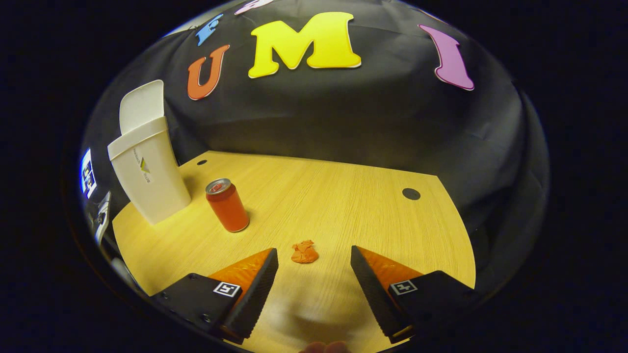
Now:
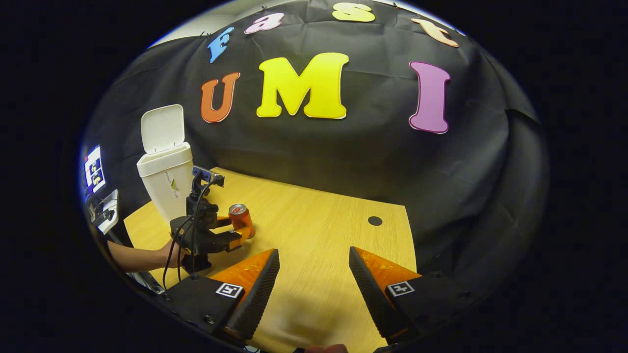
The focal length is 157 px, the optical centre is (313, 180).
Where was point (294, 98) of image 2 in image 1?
[294, 52]
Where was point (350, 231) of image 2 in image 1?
[383, 208]
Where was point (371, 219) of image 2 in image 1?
[406, 192]
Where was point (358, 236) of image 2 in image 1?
[395, 213]
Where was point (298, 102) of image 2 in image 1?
[299, 55]
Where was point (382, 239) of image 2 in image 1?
[425, 215]
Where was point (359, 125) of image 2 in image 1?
[380, 74]
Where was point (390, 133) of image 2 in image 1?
[416, 84]
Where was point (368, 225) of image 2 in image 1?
[404, 200]
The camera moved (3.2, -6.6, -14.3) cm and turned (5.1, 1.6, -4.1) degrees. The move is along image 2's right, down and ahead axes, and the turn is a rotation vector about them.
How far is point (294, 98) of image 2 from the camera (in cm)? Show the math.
Match in image 1: (294, 52)
Lens distortion: too large to triangulate
Depth: about 47.3 cm
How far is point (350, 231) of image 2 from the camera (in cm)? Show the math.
Match in image 1: (383, 208)
Lens distortion: too large to triangulate
Depth: about 47.1 cm
